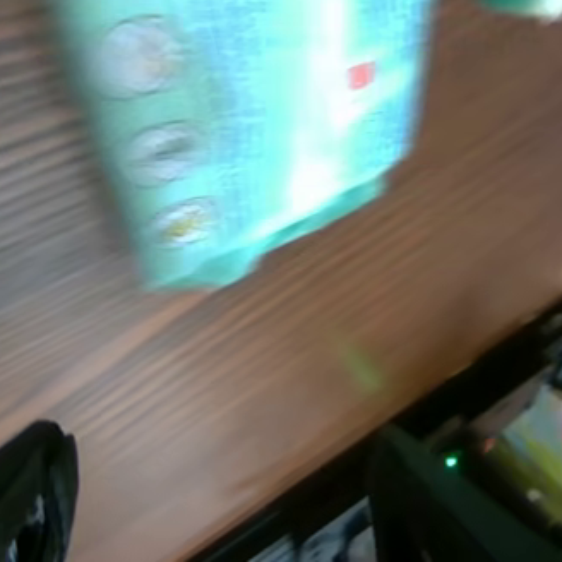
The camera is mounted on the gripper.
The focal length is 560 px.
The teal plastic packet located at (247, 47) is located 6.9 centimeters from the end effector's fingertips.
